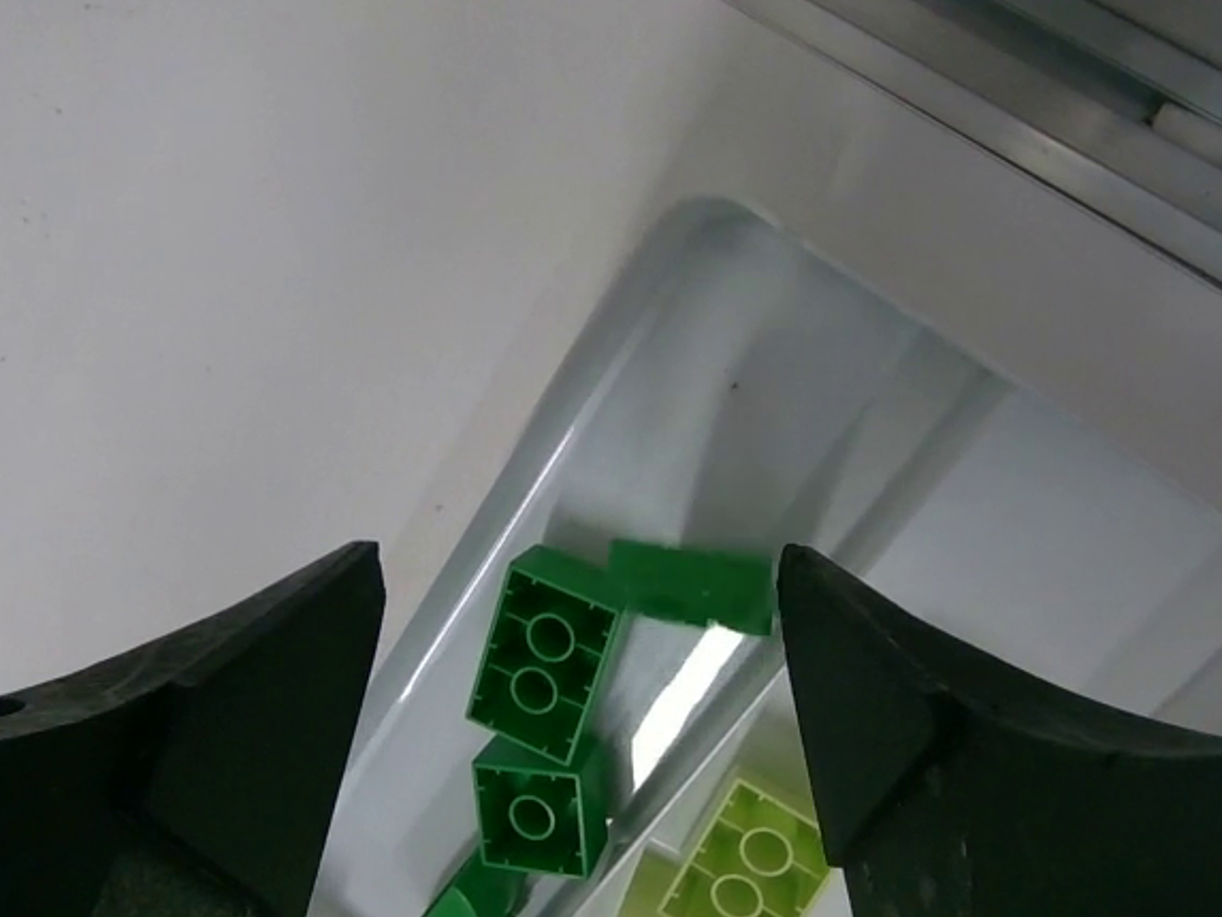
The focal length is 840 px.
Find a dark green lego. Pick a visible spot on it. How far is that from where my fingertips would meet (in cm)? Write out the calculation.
Where the fingertips would meet: at (576, 566), depth ≈ 14.9 cm
Dark green lego: at (555, 625), depth ≈ 22.1 cm
Ahead = object depth - fingertip depth = 22.1 - 14.9 = 7.2 cm
Right of the fingertips ≈ -0.8 cm
Down from the fingertips ≈ 2.5 cm
Total distance = sqrt(ahead^2 + right^2 + down^2) = sqrt(7.2^2 + (-0.8)^2 + 2.5^2) = 7.7 cm
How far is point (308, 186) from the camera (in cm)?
23.5
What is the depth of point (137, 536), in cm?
27.5
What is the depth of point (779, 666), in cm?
22.0
